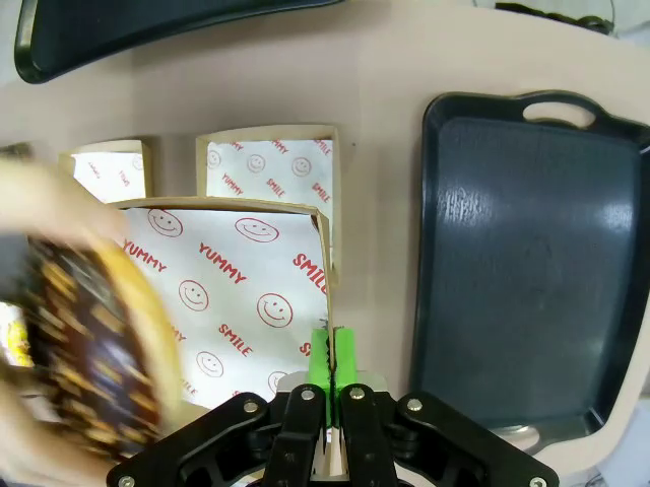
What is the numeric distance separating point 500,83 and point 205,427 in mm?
360

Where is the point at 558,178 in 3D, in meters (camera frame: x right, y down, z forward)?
(0.231, -0.073, 0.312)

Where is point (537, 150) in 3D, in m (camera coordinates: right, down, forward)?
(0.206, -0.098, 0.309)

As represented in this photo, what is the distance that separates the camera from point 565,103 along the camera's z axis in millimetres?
292

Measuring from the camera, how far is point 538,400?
1.224 feet

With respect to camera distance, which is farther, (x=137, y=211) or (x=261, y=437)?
(x=137, y=211)

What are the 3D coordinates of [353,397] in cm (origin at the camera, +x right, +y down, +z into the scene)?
(0.8, 4.2, 9.9)

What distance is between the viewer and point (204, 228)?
140 mm

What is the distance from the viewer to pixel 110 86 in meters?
0.34

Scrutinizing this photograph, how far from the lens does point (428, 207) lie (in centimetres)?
32.2

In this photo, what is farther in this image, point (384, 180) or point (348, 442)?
point (384, 180)

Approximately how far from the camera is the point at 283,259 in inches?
5.50

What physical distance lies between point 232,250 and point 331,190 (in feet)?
0.70

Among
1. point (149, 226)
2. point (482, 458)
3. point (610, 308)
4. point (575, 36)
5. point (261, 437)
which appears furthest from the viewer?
point (610, 308)

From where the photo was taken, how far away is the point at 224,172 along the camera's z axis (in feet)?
1.15

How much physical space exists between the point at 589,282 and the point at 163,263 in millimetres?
406

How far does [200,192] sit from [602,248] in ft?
1.42

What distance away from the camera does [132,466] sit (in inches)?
2.68

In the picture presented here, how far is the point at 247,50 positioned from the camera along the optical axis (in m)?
0.32

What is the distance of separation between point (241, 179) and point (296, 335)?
0.24 meters

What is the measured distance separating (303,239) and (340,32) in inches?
10.48

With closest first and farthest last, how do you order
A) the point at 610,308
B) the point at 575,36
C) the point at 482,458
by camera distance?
1. the point at 482,458
2. the point at 575,36
3. the point at 610,308

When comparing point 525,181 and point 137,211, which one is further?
point 525,181
